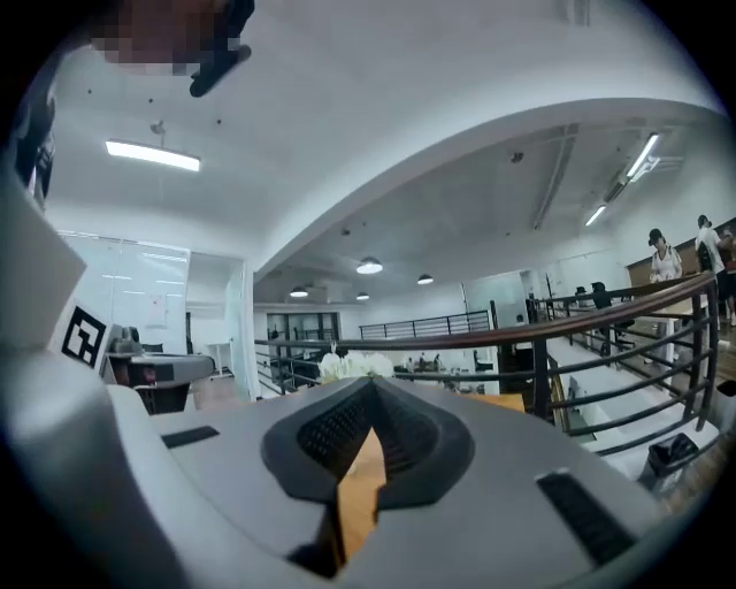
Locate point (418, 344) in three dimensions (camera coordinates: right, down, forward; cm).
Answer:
(26.7, 29.2, 93.9)

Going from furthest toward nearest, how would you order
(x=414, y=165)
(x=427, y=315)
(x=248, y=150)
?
(x=427, y=315), (x=248, y=150), (x=414, y=165)

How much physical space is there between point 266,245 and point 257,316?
13.943ft

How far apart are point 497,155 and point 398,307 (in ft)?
21.69

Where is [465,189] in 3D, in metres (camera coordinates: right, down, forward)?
(1.974, -2.164, 3.057)

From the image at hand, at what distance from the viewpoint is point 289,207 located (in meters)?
2.08

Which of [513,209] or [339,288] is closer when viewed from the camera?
[513,209]

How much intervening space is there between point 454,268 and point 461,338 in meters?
5.92

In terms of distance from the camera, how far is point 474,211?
377.4 centimetres

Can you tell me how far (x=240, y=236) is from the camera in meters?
2.51

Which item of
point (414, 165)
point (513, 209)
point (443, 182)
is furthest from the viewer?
point (513, 209)

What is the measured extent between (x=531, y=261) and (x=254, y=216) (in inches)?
298.11

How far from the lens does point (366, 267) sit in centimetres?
333.6

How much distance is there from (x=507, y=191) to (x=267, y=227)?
196.97 inches

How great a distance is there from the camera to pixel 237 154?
1790mm

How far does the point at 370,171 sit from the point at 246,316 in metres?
2.69

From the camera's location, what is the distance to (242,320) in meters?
2.38

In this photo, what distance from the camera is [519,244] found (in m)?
4.62

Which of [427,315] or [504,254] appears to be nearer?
[504,254]

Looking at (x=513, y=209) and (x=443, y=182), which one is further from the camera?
(x=513, y=209)

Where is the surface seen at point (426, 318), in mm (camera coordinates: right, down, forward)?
(2388, 1089, 7240)

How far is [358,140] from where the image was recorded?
4.345ft

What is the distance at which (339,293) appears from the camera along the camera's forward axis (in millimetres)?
6567
